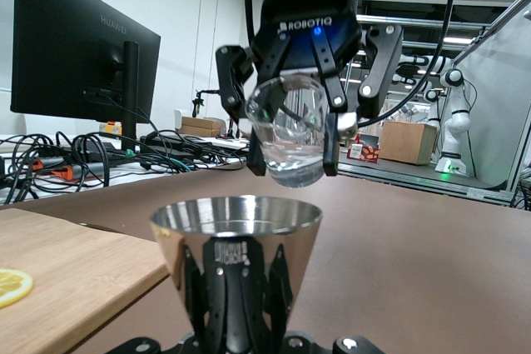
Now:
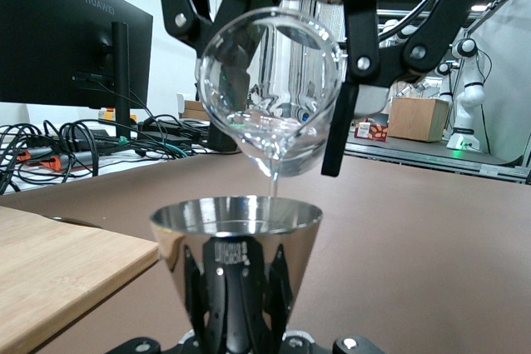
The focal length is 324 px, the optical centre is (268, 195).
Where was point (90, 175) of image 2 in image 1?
[101, 185]
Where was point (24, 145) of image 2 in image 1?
[36, 154]
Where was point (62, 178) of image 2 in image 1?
[76, 187]
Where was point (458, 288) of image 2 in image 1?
[452, 297]
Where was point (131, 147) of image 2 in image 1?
[137, 160]
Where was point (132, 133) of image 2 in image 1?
[136, 147]
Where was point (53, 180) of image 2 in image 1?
[67, 189]
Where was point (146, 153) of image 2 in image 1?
[151, 166]
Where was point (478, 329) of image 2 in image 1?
[472, 332]
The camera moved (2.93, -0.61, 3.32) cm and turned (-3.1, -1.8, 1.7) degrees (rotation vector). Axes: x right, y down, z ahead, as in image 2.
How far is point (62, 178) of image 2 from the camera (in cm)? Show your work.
Same point in image 1: (76, 187)
Lens distortion: small
With the camera's turn undone = (76, 187) rotated by (3.1, 1.8, -1.7) degrees = (89, 175)
Shift in x = 89 - 62 = 27 px
Pixels from centre = 89 - 268 = -179 px
Depth = (focal length · move right - pixels from centre · move ahead) / shift = (324 · 2.93 - (-179) · 3.32) / 27 = (949.32 - (-594.28)) / 27 = 1543.6 / 27 = 57.2 cm
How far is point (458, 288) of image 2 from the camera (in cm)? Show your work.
Same point in image 1: (452, 297)
Lens distortion: small
With the camera's turn undone = (452, 297) rotated by (3.1, 1.8, -1.7) degrees = (466, 274)
Shift in y = 274 - 288 = -14 px
Pixels from centre = 274 - 195 = 79 px
Depth = (focal length · move down - pixels from centre · move ahead) / shift = (324 · (-0.61) - 79 · 3.32) / (-14) = (-197.64 - 262.28) / (-14) = -459.92 / (-14) = 32.9 cm
